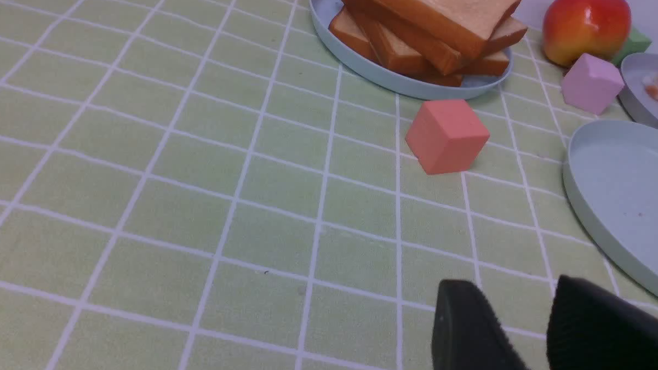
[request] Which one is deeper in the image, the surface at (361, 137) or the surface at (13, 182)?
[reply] The surface at (361, 137)
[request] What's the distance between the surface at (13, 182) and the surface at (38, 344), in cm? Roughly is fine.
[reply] 9 centimetres
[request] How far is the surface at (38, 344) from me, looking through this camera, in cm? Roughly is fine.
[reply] 19 centimetres
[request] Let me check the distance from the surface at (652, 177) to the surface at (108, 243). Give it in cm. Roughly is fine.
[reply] 40 centimetres
